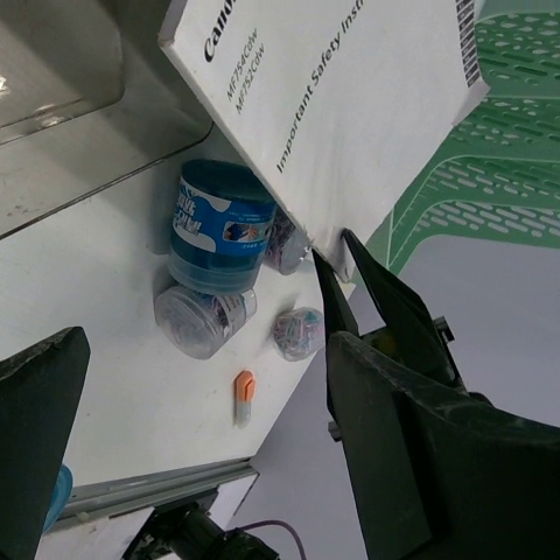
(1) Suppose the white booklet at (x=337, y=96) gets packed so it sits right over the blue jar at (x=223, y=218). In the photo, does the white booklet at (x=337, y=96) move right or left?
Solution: left
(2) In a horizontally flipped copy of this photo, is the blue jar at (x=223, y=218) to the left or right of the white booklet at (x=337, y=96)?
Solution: right
